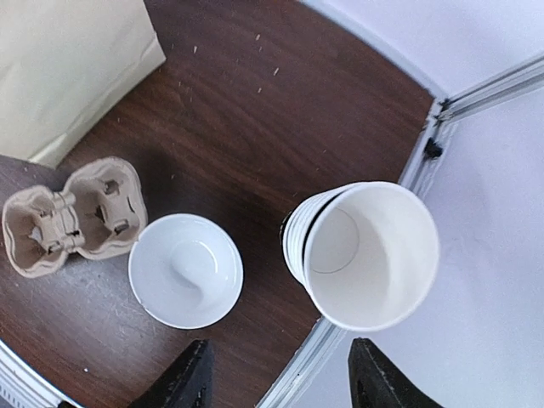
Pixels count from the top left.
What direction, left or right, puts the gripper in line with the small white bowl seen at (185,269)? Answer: Pretty sure it's left.
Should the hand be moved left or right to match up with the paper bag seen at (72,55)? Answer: Confirmed: left.
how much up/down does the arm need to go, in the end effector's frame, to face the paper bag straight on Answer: Go 129 millimetres up.
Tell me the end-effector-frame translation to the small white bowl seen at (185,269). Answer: Go 108 millimetres left, 113 millimetres down and 197 millimetres forward.
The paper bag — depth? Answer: Estimated at 186 millimetres.
